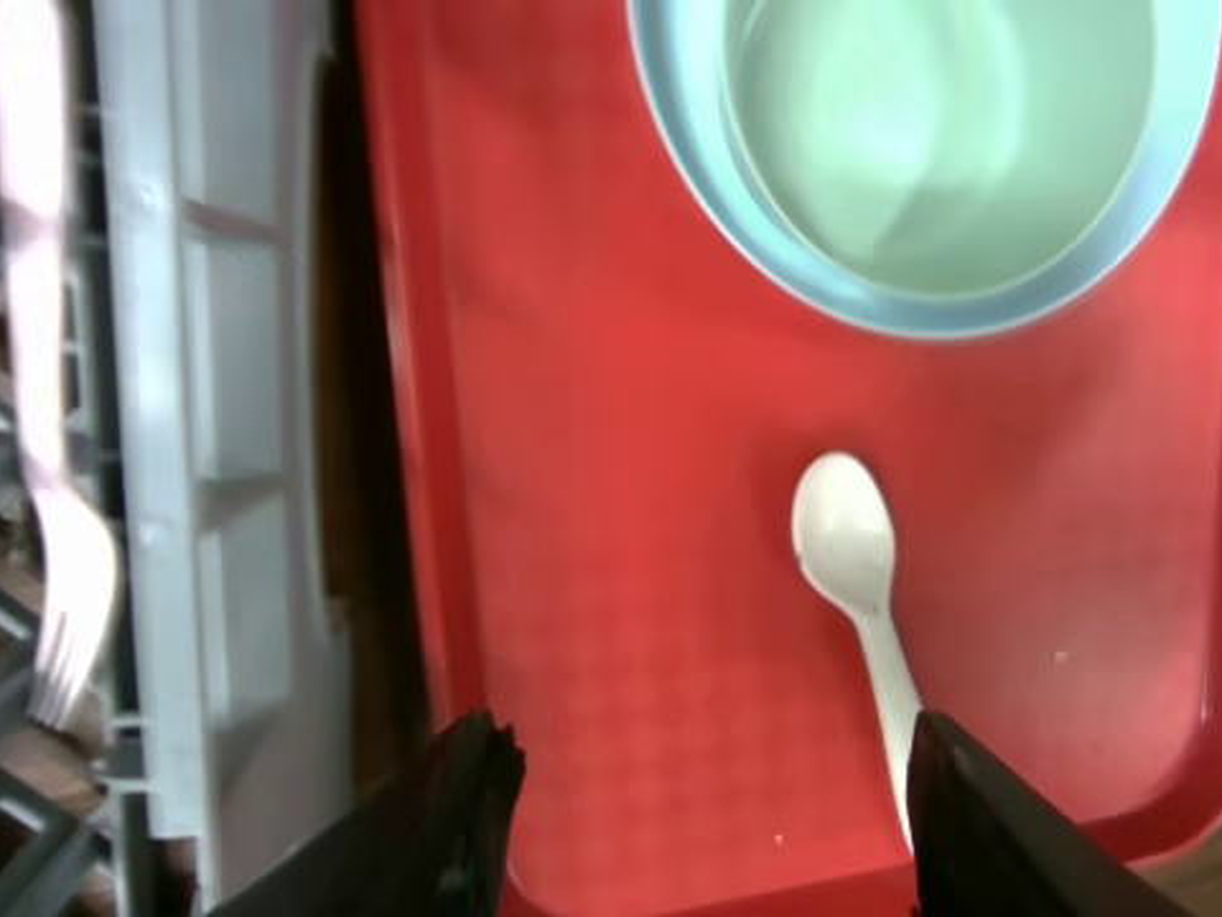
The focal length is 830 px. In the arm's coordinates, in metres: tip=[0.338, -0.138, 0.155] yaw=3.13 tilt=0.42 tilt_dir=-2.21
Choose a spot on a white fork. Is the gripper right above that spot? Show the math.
White fork: pixel (67, 635)
Spot straight below the gripper: (574, 507)
Gap right in the image: about -0.119 m
Gap up in the image: about -0.018 m
Image right, in the arm's axes = (cos(yaw), sin(yaw)) = (cos(3.13), sin(3.13)) = (-1.000, 0.012)
Image up, in the arm's axes = (-sin(yaw), cos(yaw)) = (-0.012, -1.000)
Move = gap right * image right + gap up * image up = -0.119 * (-1.000, 0.012) + (-0.018) * (-0.012, -1.000) = (0.119, 0.017) m
Goal = tip + move = (0.338, -0.138) + (0.119, 0.017) = (0.457, -0.121) m
Distance to move = sqrt(0.119^2 + 0.017^2) = 0.120 m
Lined up (within 0.02 m)? 0.120 >= 0.02, so no
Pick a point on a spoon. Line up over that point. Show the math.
Spoon: pixel (843, 518)
Spot straight below the gripper: (574, 507)
Gap right in the image: about 0.083 m
Gap up in the image: about -0.005 m
Image right, in the arm's axes = (cos(yaw), sin(yaw)) = (cos(3.13), sin(3.13)) = (-1.000, 0.012)
Image up, in the arm's axes = (-sin(yaw), cos(yaw)) = (-0.012, -1.000)
Move = gap right * image right + gap up * image up = 0.083 * (-1.000, 0.012) + (-0.005) * (-0.012, -1.000) = (-0.083, 0.006) m
Goal = tip + move = (0.338, -0.138) + (-0.083, 0.006) = (0.255, -0.132) m
Distance to move = sqrt((-0.083)^2 + 0.006^2) = 0.083 m
Lined up before the move (within 0.02 m)? 0.083 >= 0.02, so no
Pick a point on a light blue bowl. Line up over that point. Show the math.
Light blue bowl: pixel (983, 301)
Spot straight below the gripper: (574, 507)
Gap right in the image: about 0.126 m
Gap up in the image: about 0.063 m
Image right, in the arm's axes = (cos(yaw), sin(yaw)) = (cos(3.13), sin(3.13)) = (-1.000, 0.012)
Image up, in the arm's axes = (-sin(yaw), cos(yaw)) = (-0.012, -1.000)
Move = gap right * image right + gap up * image up = 0.126 * (-1.000, 0.012) + 0.063 * (-0.012, -1.000) = (-0.127, -0.061) m
Goal = tip + move = (0.338, -0.138) + (-0.127, -0.061) = (0.211, -0.199) m
Distance to move = sqrt((-0.127)^2 + (-0.061)^2) = 0.141 m
Lined up before the move (within 0.02 m)? 0.141 >= 0.02, so no
